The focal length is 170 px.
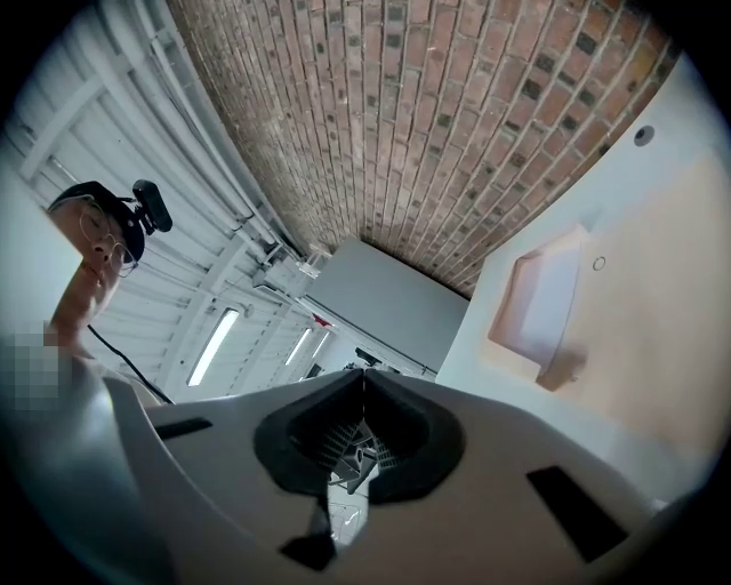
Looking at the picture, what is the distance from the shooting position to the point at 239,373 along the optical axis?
3.018 m

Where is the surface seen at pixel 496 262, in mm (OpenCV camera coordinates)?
(514, -107, 588)

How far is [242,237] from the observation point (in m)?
1.406

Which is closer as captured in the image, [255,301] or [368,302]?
[368,302]

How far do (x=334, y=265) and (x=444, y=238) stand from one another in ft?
2.118

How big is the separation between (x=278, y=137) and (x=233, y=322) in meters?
2.046

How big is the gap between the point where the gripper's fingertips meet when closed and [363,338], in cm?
84.4

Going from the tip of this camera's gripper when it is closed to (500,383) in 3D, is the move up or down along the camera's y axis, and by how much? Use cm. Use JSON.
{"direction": "down", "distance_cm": 15.2}

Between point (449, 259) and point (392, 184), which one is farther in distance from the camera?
point (449, 259)

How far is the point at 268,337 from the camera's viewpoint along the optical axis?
326.8cm

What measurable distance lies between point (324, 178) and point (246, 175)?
961 millimetres

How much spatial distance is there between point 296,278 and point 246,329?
137.9 cm

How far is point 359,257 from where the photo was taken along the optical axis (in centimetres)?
107.3

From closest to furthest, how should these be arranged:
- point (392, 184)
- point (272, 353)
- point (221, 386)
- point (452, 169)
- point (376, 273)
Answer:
point (452, 169) < point (392, 184) < point (376, 273) < point (221, 386) < point (272, 353)

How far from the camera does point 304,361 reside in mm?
4054

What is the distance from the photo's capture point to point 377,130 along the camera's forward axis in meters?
0.473

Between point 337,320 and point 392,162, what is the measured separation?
79.6 cm

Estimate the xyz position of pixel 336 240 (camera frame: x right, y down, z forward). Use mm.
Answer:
(-264, -428, 1480)

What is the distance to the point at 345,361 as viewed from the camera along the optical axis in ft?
12.101

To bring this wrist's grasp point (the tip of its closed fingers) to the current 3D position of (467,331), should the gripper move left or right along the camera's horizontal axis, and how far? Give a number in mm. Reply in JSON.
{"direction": "right", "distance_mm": 370}

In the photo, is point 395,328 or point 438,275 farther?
point 438,275

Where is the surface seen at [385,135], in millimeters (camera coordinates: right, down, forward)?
(65, -528, 477)

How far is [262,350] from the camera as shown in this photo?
3.186 metres

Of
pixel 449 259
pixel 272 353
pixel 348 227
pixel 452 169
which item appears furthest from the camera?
pixel 272 353

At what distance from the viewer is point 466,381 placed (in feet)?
1.367

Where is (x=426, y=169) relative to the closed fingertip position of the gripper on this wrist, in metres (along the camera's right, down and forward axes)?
(0.220, -0.476, 0.417)

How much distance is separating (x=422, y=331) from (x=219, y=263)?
83.80 inches
